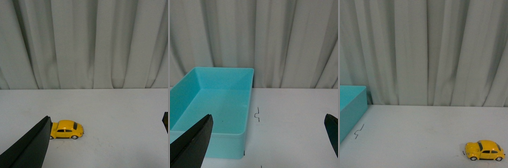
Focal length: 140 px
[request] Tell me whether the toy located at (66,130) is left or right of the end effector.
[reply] Left
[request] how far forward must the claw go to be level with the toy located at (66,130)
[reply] 19.3 cm
